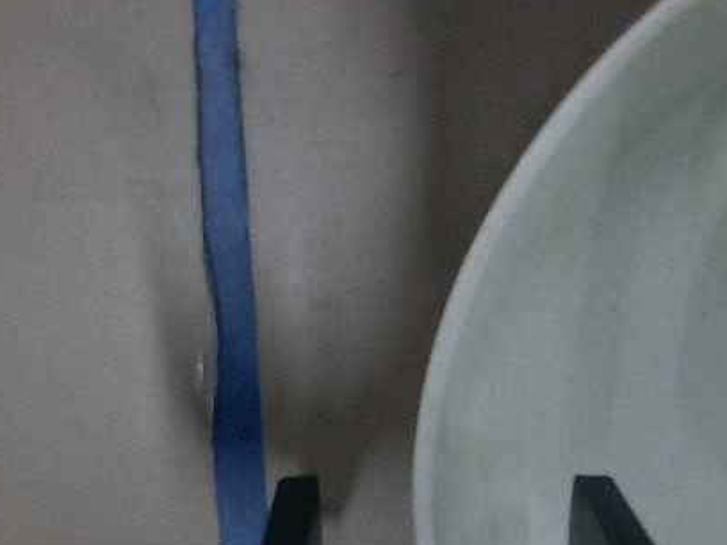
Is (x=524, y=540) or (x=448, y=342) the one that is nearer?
(x=448, y=342)

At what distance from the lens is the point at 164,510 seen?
17.1cm

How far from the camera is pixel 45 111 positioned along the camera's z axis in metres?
0.15

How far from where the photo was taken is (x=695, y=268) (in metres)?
0.16

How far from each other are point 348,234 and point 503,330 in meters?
0.04

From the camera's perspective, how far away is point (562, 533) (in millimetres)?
170

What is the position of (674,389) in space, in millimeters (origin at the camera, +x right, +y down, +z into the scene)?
(63, 24, 166)

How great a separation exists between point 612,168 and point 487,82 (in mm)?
29

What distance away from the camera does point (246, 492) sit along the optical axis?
170mm

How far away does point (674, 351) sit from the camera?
0.538ft

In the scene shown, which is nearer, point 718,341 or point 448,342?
point 448,342

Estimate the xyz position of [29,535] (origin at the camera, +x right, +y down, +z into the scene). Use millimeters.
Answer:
(-70, 55, 173)

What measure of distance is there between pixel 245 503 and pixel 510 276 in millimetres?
72

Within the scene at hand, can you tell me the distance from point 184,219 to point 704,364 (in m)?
0.11

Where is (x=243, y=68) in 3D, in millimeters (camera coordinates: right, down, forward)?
(-22, -37, 154)

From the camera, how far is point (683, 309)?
0.16 meters

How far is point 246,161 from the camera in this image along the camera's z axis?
0.516 feet

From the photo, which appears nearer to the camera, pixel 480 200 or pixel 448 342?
pixel 448 342

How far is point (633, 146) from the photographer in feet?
0.51

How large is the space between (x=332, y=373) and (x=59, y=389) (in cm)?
5.4

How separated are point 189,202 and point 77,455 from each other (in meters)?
0.06
